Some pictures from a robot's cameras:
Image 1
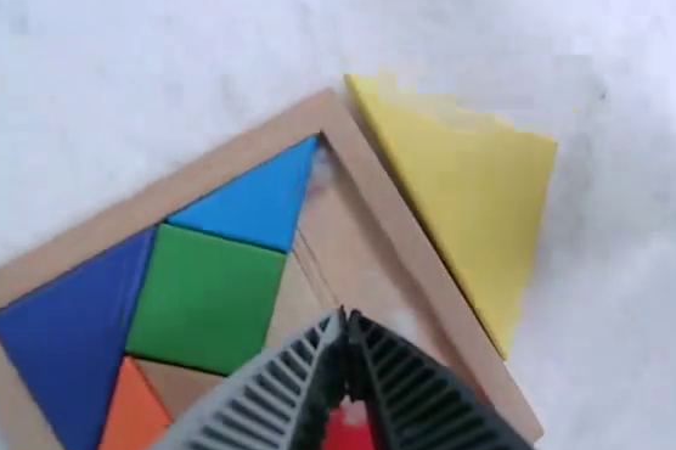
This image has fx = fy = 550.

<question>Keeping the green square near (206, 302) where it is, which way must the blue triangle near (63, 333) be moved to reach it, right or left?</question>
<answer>right</answer>
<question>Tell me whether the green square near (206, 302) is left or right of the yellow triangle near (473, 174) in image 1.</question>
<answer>left</answer>
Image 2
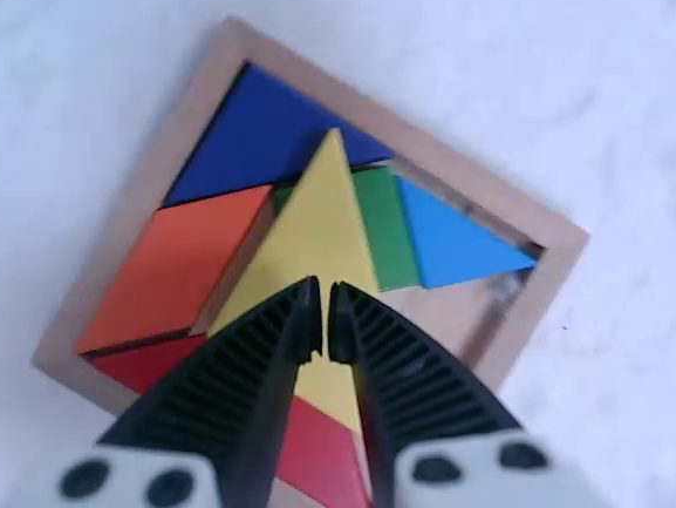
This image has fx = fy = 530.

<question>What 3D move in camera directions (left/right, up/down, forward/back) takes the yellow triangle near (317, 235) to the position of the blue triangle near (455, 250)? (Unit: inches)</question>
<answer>right by 1.7 inches, down by 0.2 inches, forward by 0.1 inches</answer>
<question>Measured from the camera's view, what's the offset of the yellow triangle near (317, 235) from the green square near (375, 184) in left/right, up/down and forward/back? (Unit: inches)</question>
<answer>left by 0.7 inches, down by 0.6 inches, back by 0.1 inches</answer>
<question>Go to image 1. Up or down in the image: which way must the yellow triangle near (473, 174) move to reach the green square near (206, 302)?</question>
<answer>down</answer>
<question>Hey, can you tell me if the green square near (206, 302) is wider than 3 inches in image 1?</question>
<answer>no</answer>
